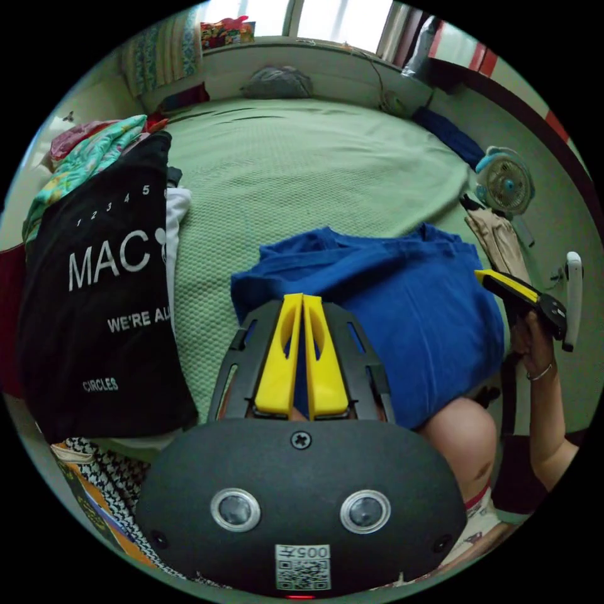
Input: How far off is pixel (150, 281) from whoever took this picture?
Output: about 13.5 cm
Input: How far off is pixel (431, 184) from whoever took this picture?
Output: about 35.3 cm
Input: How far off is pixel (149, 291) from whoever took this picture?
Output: about 13.4 cm
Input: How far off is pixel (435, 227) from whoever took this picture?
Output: about 27.3 cm
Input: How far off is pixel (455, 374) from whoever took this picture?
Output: about 20.4 cm
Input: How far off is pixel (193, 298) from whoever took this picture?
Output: about 19.8 cm
